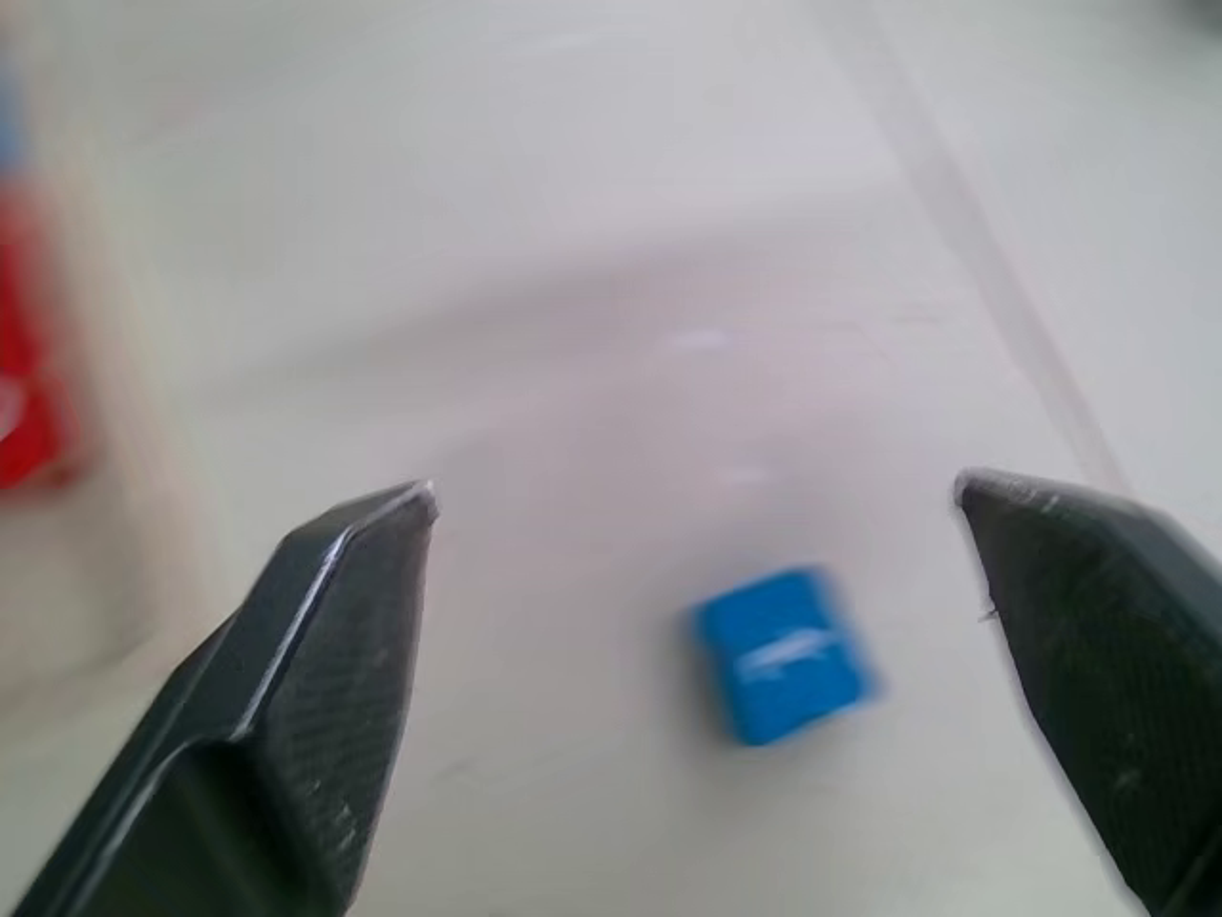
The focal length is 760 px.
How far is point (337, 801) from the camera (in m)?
0.067
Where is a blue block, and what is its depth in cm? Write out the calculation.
Pixel: (791, 669)
Opposite edges: (752, 583), (810, 722)
Apparent size = √((810 − 752)² + (722 − 583)²) = 151 px
Actual size ≈ 2.7 cm
Depth = focal length × actual size / apparent size = 760 × 2.7 / 151 = 13.6 cm
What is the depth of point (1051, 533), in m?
0.078
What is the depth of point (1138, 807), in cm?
6.5
